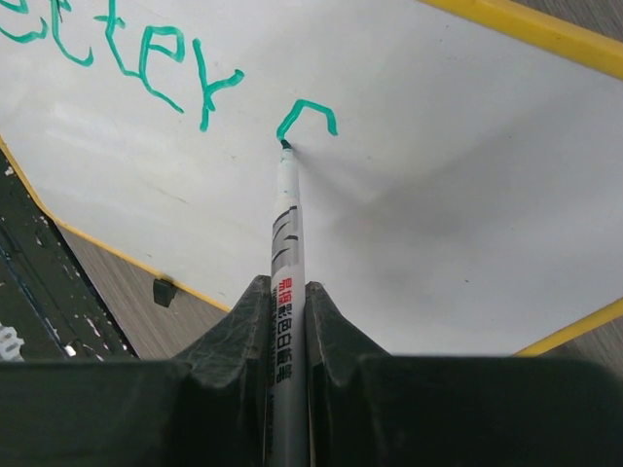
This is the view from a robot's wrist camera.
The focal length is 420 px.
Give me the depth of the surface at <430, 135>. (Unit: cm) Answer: 13.9 cm
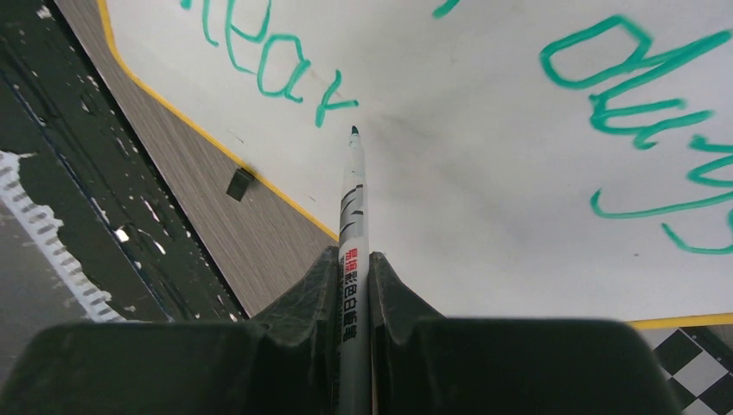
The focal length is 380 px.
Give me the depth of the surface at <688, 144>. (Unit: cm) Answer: 12.0 cm
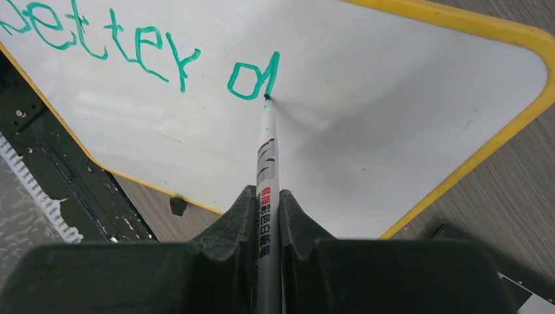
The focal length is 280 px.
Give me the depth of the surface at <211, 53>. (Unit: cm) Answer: 15.7 cm
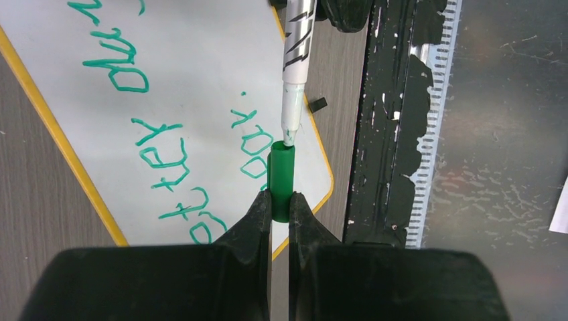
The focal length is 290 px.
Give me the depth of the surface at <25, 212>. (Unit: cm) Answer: 41.2 cm
